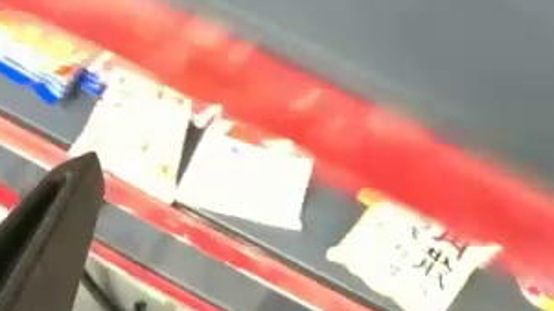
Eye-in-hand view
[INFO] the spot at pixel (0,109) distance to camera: 71.3 centimetres
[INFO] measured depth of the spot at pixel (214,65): 26.3 centimetres
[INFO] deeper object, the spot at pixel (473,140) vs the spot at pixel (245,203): The spot at pixel (245,203)
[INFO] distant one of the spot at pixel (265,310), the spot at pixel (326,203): The spot at pixel (265,310)
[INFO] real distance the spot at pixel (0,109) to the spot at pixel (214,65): 53.7 centimetres
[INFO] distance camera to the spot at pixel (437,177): 24.5 centimetres
